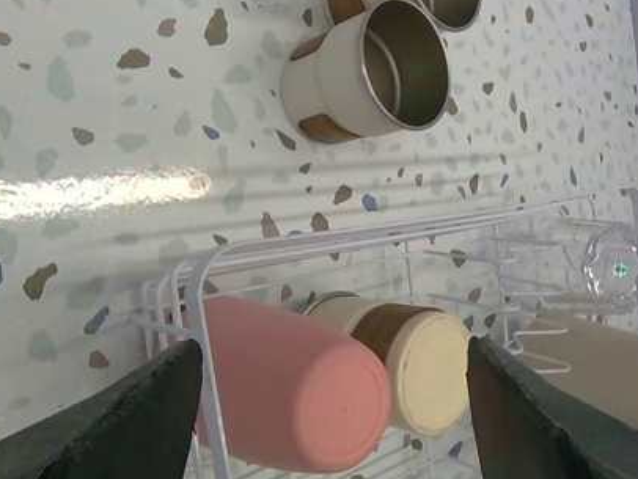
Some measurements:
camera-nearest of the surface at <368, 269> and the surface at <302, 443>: The surface at <302, 443>
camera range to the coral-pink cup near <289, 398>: 236 mm
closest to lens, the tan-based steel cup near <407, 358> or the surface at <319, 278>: The tan-based steel cup near <407, 358>
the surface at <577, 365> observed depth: 435 mm
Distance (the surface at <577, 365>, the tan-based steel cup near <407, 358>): 203 mm
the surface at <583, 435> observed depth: 82 mm
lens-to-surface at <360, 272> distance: 432 mm
